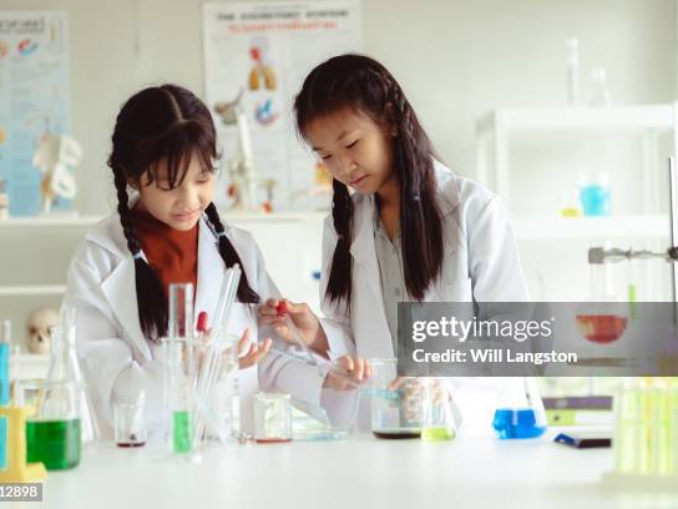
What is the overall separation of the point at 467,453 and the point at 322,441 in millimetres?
267

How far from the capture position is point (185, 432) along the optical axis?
1414mm

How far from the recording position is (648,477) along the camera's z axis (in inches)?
47.3

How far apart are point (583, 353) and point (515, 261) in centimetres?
138

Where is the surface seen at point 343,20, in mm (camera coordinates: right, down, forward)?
(17, -936, 4215)

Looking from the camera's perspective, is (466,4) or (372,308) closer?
(372,308)

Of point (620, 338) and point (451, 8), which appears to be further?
point (451, 8)

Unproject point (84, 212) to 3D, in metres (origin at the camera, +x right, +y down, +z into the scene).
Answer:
(-1.01, -0.17, 4.15)

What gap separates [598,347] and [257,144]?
1815 mm

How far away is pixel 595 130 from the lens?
403 centimetres

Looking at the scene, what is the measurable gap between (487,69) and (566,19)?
0.38 m

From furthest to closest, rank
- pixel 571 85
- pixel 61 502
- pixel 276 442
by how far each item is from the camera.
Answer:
pixel 571 85, pixel 276 442, pixel 61 502

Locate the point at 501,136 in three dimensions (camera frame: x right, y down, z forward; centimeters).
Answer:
(59, -43, 382)

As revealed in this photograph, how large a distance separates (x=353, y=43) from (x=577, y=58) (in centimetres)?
90

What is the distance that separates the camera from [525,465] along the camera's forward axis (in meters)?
1.35

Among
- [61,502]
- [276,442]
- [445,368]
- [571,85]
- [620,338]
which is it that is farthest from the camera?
[571,85]

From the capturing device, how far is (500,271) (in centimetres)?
203

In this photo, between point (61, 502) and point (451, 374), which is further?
point (451, 374)

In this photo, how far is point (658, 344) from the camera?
1.55m

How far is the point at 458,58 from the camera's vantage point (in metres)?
4.25

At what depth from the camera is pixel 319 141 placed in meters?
2.02

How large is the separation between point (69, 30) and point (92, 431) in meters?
2.92

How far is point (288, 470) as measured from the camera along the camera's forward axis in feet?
4.37
